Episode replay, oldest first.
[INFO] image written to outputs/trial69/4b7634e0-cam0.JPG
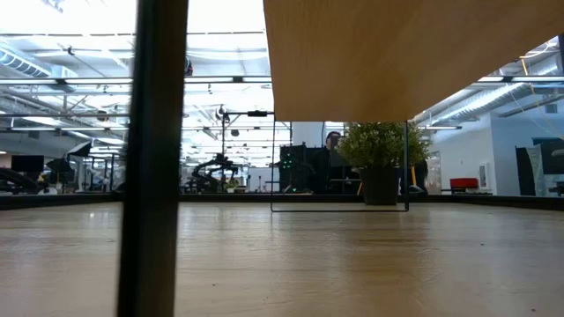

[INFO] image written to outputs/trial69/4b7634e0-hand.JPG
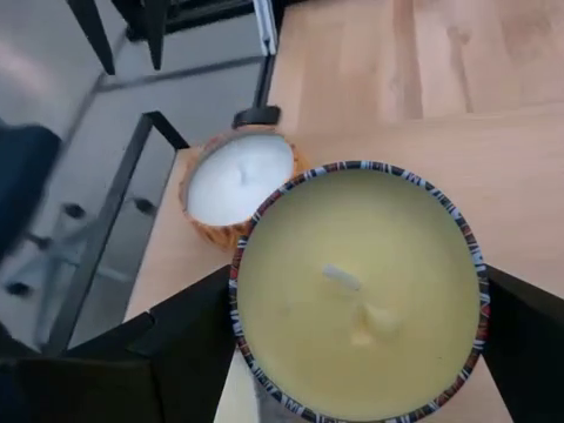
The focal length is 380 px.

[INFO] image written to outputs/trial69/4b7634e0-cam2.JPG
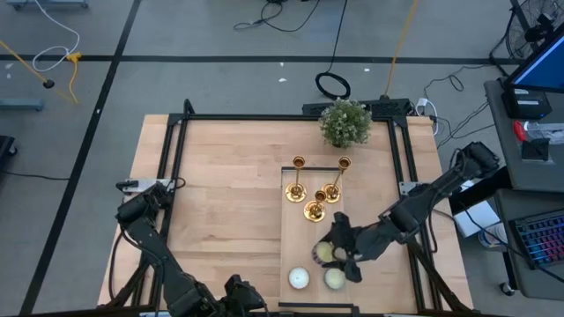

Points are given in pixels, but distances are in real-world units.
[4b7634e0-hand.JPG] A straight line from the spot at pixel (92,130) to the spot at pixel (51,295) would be 100.3 cm long.
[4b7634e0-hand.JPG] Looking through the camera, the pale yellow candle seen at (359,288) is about 8.3 cm away.
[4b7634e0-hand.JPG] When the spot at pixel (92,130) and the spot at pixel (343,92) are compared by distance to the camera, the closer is the spot at pixel (343,92).
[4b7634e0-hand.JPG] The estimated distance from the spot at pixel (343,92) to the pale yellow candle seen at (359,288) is 39.4 cm.
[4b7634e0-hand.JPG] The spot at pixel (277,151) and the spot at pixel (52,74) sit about 300.9 cm from each other.
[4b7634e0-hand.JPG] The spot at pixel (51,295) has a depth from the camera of 148.9 cm.
